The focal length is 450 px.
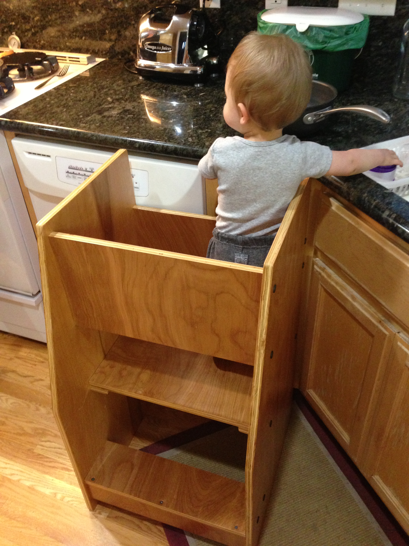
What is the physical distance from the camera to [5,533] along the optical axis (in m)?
1.26

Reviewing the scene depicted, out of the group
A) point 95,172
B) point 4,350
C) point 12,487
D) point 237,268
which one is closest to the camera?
point 237,268

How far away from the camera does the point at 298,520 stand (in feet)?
4.12

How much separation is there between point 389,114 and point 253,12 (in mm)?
554

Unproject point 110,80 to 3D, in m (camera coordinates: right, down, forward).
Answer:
(-0.31, -0.63, 1.47)

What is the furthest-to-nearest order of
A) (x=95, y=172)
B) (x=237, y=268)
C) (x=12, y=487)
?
1. (x=12, y=487)
2. (x=95, y=172)
3. (x=237, y=268)

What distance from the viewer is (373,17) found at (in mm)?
1288

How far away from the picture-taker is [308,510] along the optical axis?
128 centimetres

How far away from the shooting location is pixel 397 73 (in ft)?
4.23

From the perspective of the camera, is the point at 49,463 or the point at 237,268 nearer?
the point at 237,268

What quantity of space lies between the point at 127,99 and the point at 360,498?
135 centimetres

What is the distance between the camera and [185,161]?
1.12 m

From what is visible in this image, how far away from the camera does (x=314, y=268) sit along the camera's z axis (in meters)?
1.16

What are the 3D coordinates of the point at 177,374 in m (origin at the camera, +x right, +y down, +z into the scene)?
(-0.07, 0.26, 1.15)

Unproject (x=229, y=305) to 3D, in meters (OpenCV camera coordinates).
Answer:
(0.05, 0.06, 0.86)

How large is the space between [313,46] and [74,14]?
90 centimetres

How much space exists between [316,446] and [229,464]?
0.92 ft

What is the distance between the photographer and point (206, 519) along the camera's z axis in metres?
1.12

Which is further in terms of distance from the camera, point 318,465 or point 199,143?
point 318,465

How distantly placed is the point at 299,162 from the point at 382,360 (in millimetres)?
473

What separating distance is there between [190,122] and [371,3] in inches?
24.8

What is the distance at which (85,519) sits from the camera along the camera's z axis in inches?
50.8

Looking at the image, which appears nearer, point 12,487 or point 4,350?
point 12,487
